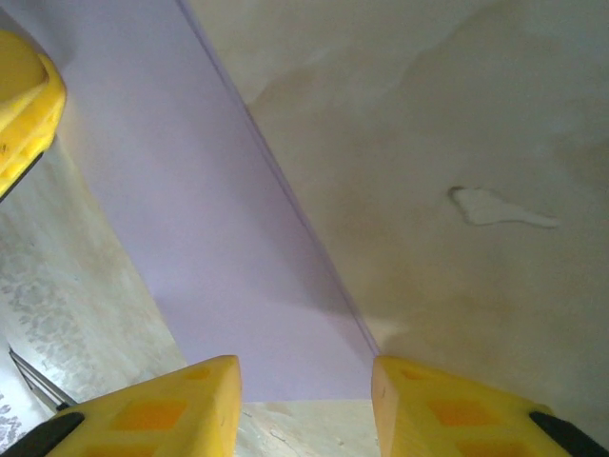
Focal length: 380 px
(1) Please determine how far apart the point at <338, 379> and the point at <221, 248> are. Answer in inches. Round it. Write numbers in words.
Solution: two inches
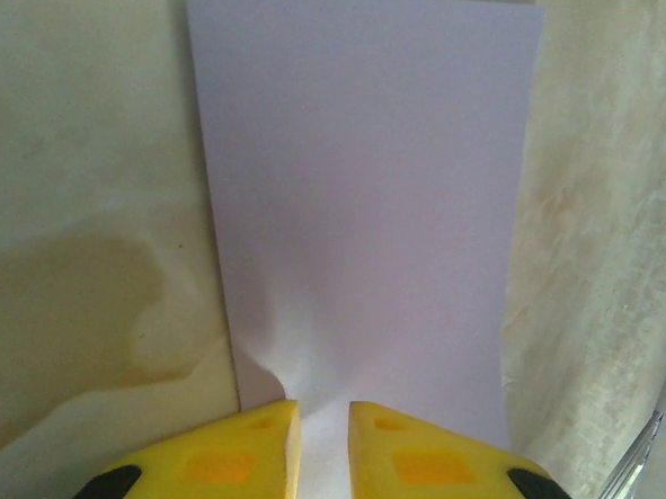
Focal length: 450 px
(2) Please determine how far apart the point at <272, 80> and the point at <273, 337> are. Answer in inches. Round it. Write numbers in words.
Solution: two inches
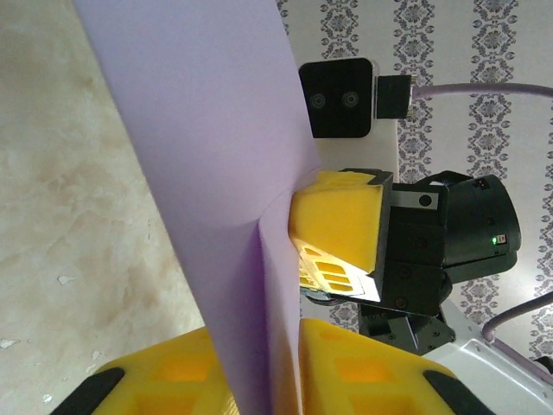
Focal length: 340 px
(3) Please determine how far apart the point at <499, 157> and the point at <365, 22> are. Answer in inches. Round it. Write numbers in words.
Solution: fourteen inches
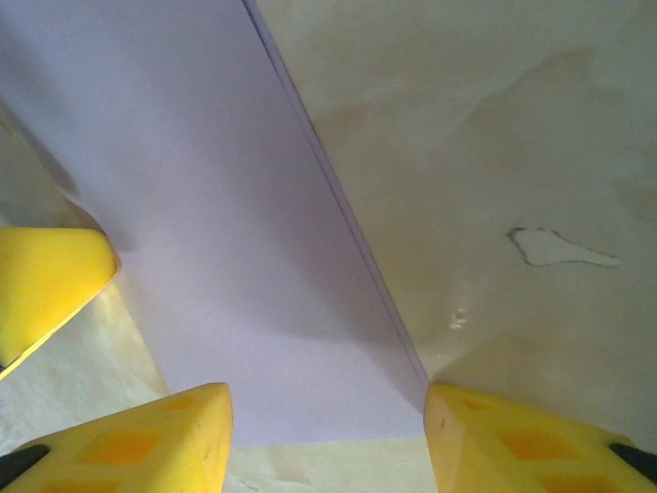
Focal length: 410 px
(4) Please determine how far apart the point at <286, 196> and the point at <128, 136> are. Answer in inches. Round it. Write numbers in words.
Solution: two inches
